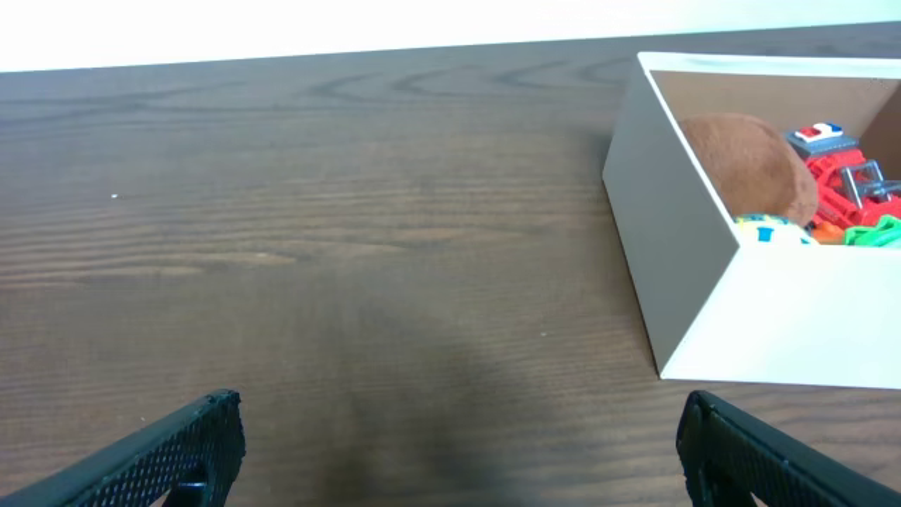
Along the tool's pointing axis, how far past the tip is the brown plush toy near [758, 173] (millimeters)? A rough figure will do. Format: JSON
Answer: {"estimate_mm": 171}
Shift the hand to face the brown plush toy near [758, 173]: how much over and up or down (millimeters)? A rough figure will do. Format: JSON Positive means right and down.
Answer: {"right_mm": 166, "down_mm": -3}
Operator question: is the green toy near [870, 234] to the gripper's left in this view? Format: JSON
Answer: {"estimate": false}
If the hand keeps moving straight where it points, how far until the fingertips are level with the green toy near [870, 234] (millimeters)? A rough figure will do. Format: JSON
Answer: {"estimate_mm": 133}
